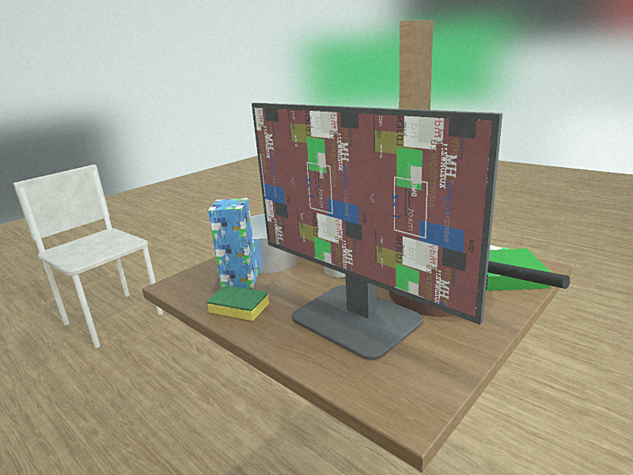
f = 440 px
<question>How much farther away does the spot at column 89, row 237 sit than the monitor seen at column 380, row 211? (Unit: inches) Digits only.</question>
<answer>71.6</answer>
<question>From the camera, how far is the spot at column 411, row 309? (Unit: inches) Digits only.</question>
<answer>34.6</answer>
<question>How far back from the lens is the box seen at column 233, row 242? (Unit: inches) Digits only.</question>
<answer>38.1</answer>
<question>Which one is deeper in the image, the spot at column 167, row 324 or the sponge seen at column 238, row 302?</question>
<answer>spot at column 167, row 324</answer>
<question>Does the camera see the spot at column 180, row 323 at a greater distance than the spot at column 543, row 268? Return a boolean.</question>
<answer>true</answer>
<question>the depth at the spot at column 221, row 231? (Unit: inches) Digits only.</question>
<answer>37.7</answer>
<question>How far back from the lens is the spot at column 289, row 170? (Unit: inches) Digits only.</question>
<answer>33.7</answer>
